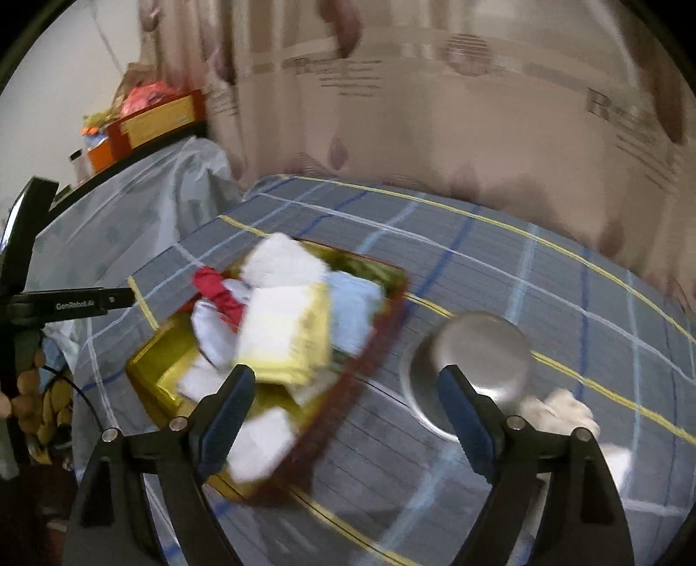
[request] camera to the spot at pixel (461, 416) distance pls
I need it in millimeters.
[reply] Its depth is about 83 mm.
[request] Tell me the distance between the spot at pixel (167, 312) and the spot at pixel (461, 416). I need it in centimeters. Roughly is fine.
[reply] 35 cm
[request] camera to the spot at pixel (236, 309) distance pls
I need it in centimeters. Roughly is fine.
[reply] It's 22 cm away.
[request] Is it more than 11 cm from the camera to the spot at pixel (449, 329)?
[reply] Yes.
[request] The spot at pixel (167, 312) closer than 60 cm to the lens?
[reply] Yes.
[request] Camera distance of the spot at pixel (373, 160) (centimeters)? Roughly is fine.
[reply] About 49 cm.
